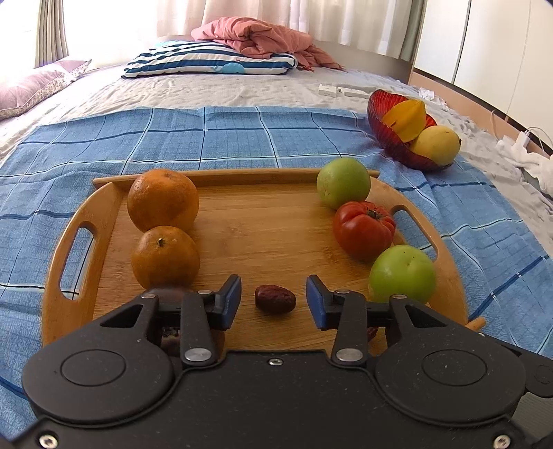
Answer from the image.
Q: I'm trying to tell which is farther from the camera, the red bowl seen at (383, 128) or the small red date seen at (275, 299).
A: It's the red bowl.
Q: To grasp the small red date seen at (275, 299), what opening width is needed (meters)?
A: I'd estimate 0.03 m.
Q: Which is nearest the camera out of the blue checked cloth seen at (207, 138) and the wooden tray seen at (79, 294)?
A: The wooden tray is closer to the camera.
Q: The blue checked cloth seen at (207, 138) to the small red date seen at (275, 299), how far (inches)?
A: The distance is about 12 in.
